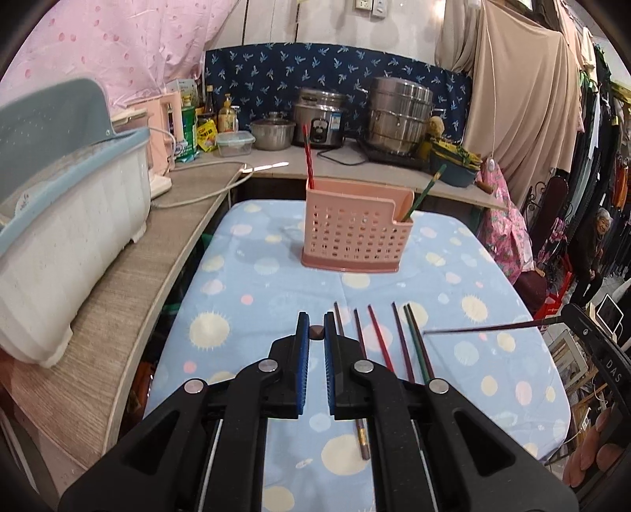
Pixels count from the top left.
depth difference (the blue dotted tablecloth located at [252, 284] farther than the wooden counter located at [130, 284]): 11.9 centimetres
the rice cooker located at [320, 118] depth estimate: 87.0 centimetres
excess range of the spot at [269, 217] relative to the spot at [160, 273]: 26.3 centimetres
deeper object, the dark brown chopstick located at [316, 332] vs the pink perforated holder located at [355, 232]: the pink perforated holder
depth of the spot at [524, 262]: 89.1 centimetres
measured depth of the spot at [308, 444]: 20.8 centimetres
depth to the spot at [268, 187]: 77.1 centimetres
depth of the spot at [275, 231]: 51.6 centimetres
